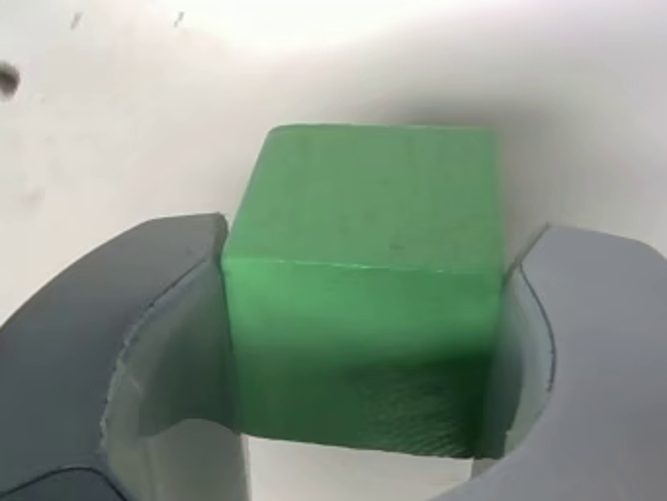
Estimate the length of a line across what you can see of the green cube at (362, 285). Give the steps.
Actual span ≈ 5.3 cm
Opposite edges: (362, 126), (362, 449)
Span in pixels = 449 − 126 = 323 px
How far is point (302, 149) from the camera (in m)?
0.125
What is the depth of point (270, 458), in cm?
31.8
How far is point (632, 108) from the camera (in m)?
0.219
